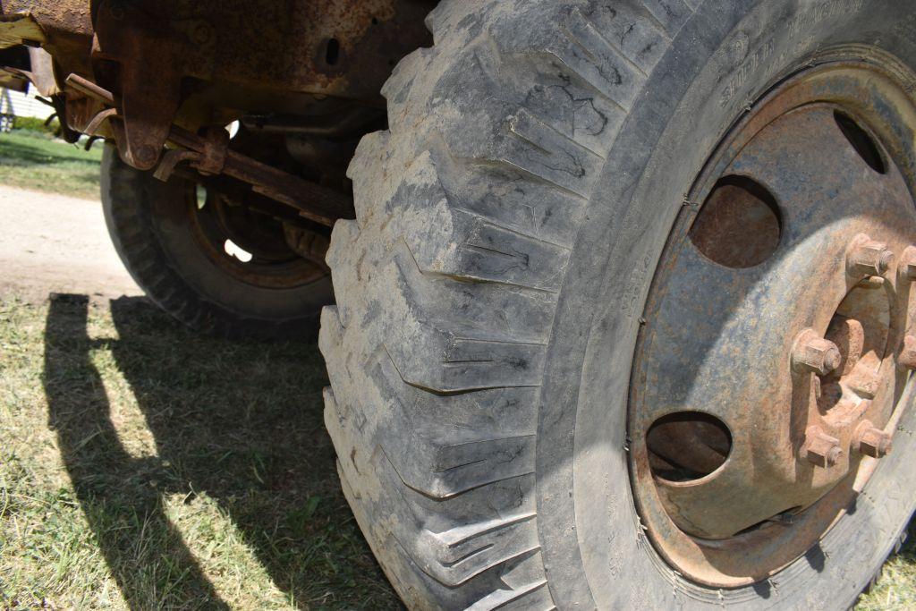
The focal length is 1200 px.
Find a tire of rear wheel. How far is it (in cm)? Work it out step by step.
Pixel: (191, 267)
Opposite edges: (102, 192), (307, 337)
Size in the image = sqrt((307 - 102)^2 + (337 - 192)^2) = 251 px
Actual size ≈ 67.1 cm
Depth = focal length * actual size / size in the image = 1200 * 67.1 / 251 = 320.8 cm
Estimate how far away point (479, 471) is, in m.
1.78
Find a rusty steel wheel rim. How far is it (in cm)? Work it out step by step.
Pixel: (251, 241)
Opposite edges: (185, 203), (311, 282)
Size in the image = sqrt((311 - 185)^2 + (282 - 203)^2) = 149 px
Actual size ≈ 40.5 cm
Depth = focal length * actual size / size in the image = 1200 * 40.5 / 149 = 326.2 cm
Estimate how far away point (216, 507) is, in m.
2.41
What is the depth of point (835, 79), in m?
2.02
